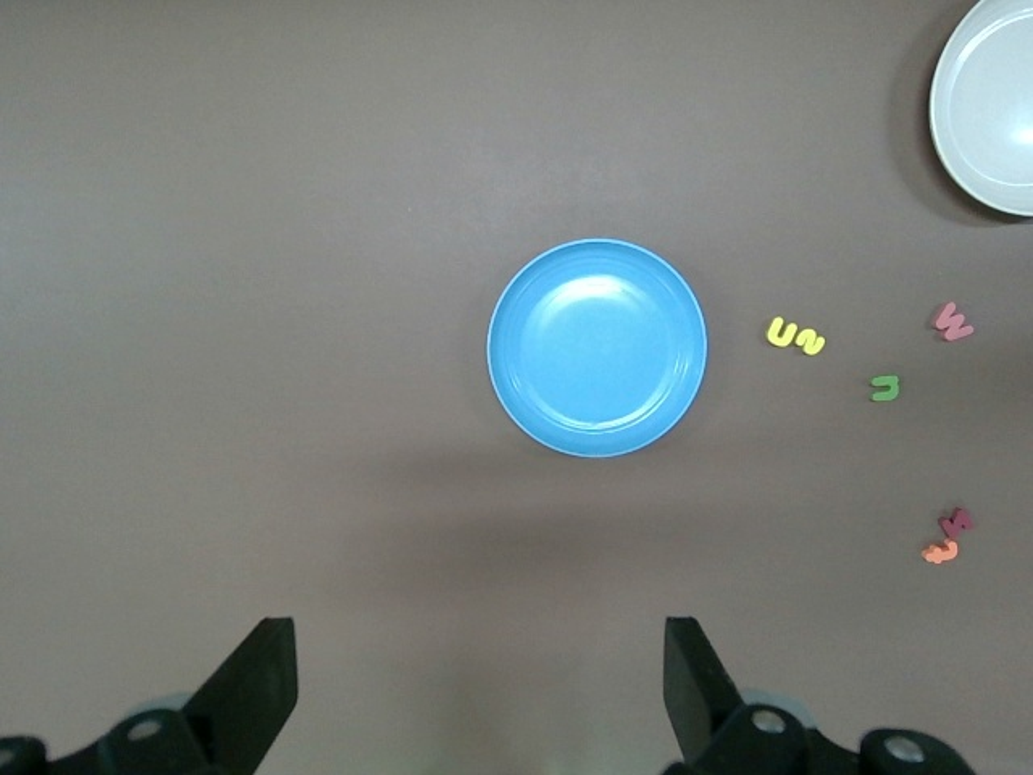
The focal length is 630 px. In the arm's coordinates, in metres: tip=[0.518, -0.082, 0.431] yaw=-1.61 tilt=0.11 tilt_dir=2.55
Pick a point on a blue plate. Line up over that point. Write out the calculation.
Blue plate: at (598, 331)
Going straight down, the gripper lands at: (537, 377)
Offset right in the image ≈ 0.056 m
Offset up in the image ≈ 0.042 m
Image right, in the arm's axes = (cos(yaw), sin(yaw)) = (cos(-1.61), sin(-1.61)) = (-0.039, -0.999)
Image up, in the arm's axes = (-sin(yaw), cos(yaw)) = (0.999, -0.039)
Move = offset right × image right + offset up × image up = 0.056 × (-0.039, -0.999) + 0.042 × (0.999, -0.039) = (0.040, -0.058) m
Goal = tip + move = (0.518, -0.082) + (0.040, -0.058) = (0.558, -0.140) m
Length of the move = √(0.040² + (-0.058)²) = 0.070 m
Lined up before moving (within 0.02 m)? 0.070 ≥ 0.02, so no
